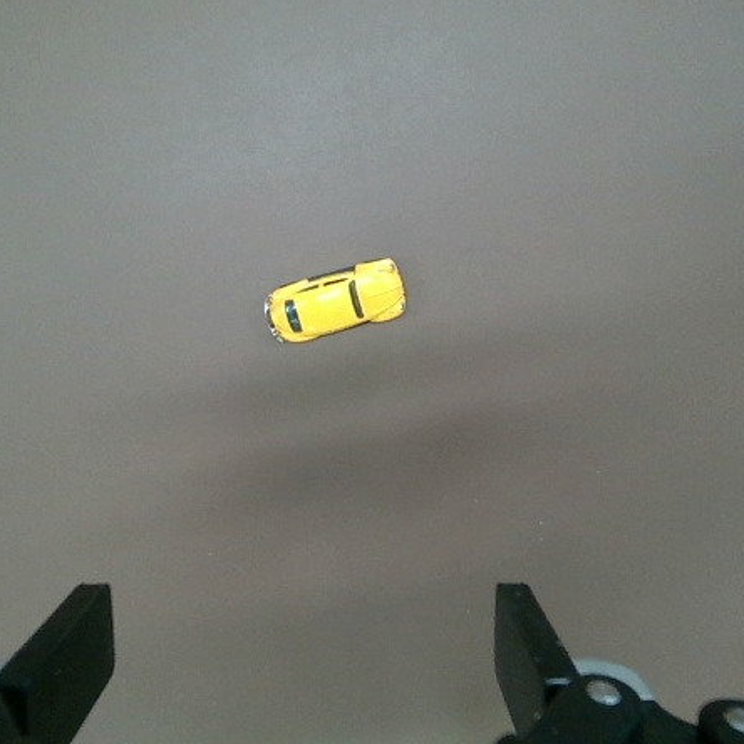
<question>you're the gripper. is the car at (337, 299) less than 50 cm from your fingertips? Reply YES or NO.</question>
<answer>YES</answer>
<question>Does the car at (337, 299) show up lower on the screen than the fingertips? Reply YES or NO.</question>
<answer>NO</answer>
